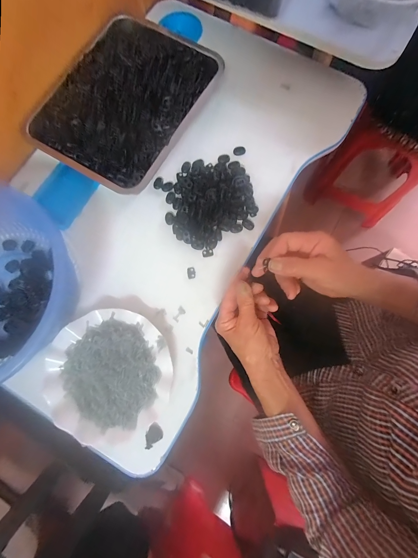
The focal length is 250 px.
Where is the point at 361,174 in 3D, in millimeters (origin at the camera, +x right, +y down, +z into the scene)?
(729, -497, 1176)

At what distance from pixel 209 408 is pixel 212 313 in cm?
81.3

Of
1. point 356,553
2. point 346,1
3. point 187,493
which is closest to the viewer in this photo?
point 356,553

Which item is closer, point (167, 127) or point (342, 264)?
point (342, 264)

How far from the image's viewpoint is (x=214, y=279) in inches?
16.17

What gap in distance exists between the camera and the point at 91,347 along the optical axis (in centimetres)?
36.0

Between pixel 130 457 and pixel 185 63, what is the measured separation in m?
0.641

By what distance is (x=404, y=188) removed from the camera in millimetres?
854

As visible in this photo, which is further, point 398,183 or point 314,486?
point 398,183

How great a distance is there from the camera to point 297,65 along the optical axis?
503 millimetres

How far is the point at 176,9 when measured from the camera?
533mm

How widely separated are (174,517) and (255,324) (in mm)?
831

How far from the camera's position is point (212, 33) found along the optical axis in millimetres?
507

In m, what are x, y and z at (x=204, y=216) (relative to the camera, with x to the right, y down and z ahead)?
(-0.007, -0.104, 0.416)

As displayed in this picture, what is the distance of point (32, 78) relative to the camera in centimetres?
59.5

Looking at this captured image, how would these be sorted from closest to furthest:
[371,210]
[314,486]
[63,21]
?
[314,486] < [63,21] < [371,210]

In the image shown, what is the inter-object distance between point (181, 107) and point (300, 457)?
1.841 feet

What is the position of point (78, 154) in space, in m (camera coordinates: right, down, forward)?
(-0.214, -0.204, 0.411)

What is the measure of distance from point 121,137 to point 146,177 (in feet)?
0.298

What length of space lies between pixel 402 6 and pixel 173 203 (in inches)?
18.25

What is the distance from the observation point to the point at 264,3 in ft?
1.423

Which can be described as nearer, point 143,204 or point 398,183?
point 143,204

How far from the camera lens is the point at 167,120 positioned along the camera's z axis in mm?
432
